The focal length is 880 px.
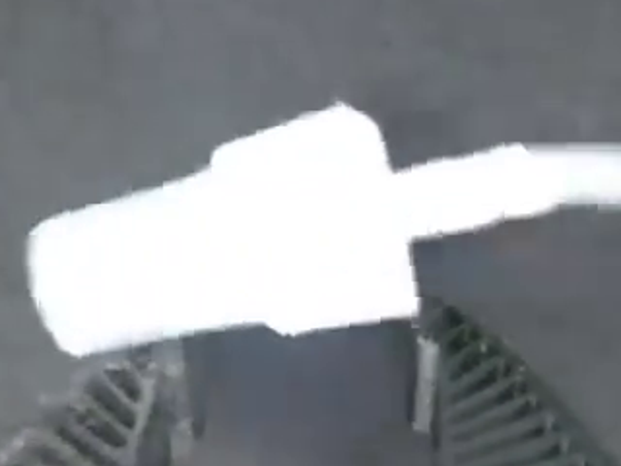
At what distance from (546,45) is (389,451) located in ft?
0.207

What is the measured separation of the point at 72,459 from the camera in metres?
0.097

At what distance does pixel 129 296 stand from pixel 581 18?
0.067 meters

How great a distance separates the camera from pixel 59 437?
0.100 metres

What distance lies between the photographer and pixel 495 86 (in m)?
0.112

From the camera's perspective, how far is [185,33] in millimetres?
107

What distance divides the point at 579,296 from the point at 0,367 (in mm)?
82

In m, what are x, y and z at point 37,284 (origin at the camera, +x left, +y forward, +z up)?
(0.037, 0.116, -0.007)

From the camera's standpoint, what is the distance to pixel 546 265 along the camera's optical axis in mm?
123

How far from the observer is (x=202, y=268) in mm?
111

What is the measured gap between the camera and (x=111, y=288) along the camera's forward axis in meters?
0.112

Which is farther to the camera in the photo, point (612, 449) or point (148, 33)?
point (612, 449)

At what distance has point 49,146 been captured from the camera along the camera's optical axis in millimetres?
111

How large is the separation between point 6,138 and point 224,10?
3.2cm

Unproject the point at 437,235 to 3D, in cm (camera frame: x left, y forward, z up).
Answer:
(-1.7, 12.0, 0.0)

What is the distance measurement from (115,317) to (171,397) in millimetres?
13

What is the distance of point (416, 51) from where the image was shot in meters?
0.110

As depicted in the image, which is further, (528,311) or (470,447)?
(528,311)

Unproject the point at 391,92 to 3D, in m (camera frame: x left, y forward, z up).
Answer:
(-0.010, 0.111, 0.018)

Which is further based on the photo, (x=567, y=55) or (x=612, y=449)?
(x=612, y=449)

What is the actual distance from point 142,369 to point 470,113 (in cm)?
5.4
